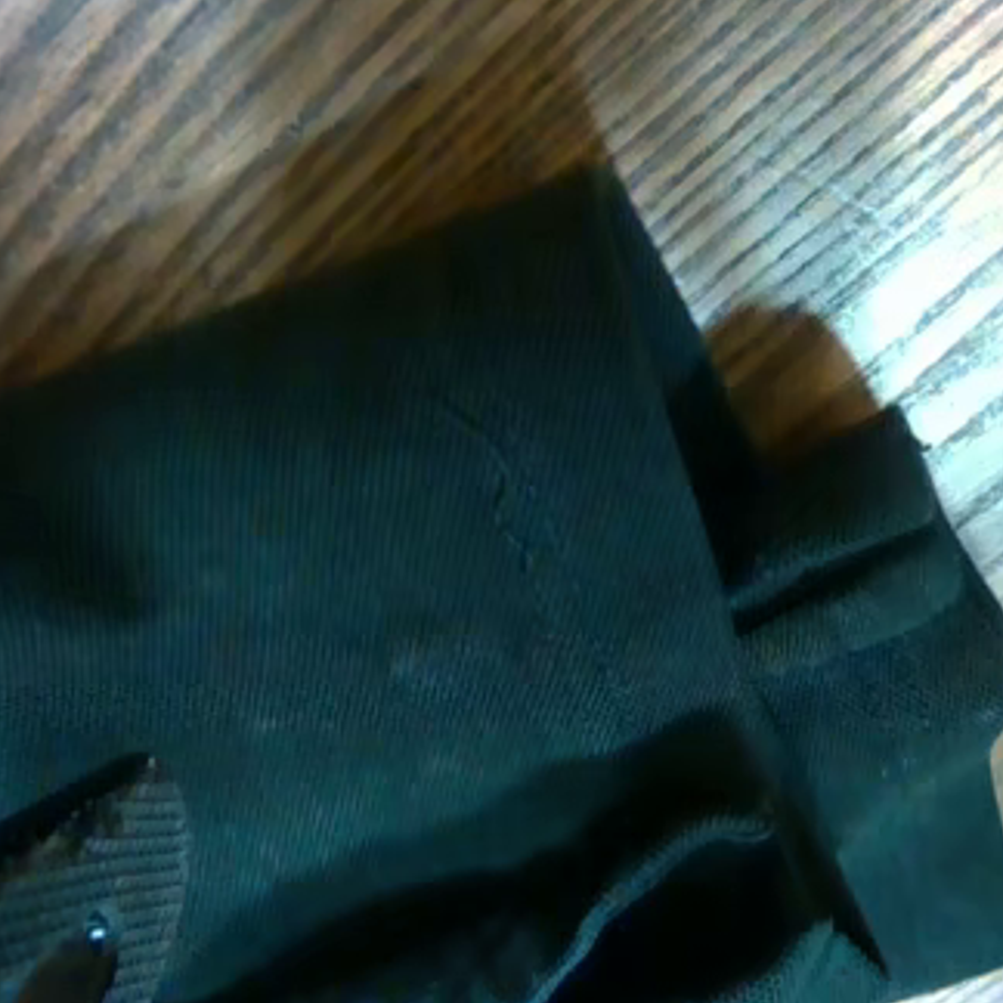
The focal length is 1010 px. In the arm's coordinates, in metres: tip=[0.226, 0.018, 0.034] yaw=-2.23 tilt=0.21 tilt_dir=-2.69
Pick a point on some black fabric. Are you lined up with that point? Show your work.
Black fabric: at (373, 555)
Where the gripper would land: (583, 650)
Offset right in the image ≈ -0.022 m
Offset up in the image ≈ 0.013 m
Image right, in the arm's axes = (cos(yaw), sin(yaw)) = (cos(-2.23), sin(-2.23)) = (-0.612, -0.790)
Image up, in the arm's axes = (-sin(yaw), cos(yaw)) = (0.790, -0.612)
Move = offset right × image right + offset up × image up = -0.022 × (-0.612, -0.790) + 0.013 × (0.790, -0.612) = (0.024, 0.009) m
New position = tip + move = (0.226, 0.018) + (0.024, 0.009) = (0.250, 0.027) m
Distance to move = √(0.024² + 0.009²) = 0.026 m
Lined up (within 0.02 m)? 0.026 ≥ 0.02, so no
